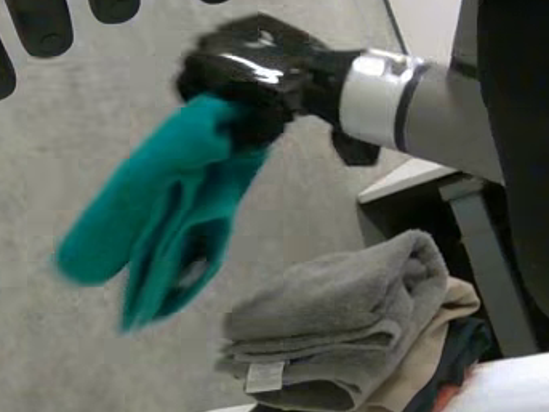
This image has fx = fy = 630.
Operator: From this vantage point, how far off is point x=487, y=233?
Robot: about 172.4 cm
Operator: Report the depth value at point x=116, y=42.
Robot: about 111.3 cm
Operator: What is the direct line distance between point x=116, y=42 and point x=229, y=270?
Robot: about 46.4 cm
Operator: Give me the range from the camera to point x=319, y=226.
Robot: about 158.5 cm
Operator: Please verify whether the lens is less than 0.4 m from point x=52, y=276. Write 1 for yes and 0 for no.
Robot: 0
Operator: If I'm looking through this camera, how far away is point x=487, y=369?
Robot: about 74.0 cm
